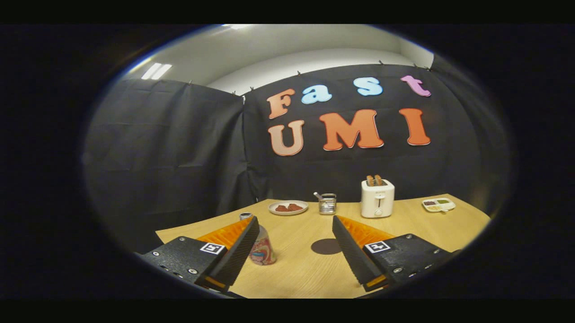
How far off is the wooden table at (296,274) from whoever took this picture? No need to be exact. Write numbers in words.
two hundred sixty millimetres

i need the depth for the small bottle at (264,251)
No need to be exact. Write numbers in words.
two hundred ninety-two millimetres

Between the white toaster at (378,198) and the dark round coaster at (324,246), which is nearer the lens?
the dark round coaster

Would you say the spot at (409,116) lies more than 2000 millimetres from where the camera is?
no

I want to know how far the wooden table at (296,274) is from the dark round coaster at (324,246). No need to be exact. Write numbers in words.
one hundred fifty-two millimetres

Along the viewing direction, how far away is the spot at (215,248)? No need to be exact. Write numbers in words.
seventy millimetres

